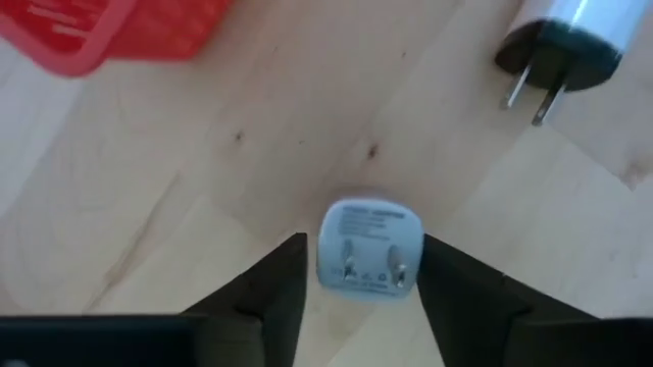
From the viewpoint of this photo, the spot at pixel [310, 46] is 12.0cm away.
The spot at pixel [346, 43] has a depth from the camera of 12.0cm.
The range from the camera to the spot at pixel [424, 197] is 12.5cm.
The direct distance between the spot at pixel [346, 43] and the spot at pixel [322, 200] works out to 5.8cm.
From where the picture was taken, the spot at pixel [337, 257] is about 9.3cm away.
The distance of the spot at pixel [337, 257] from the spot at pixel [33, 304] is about 13.3cm.
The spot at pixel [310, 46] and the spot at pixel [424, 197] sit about 7.0cm from each other.
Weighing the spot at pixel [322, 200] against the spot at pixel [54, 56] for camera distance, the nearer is the spot at pixel [54, 56].
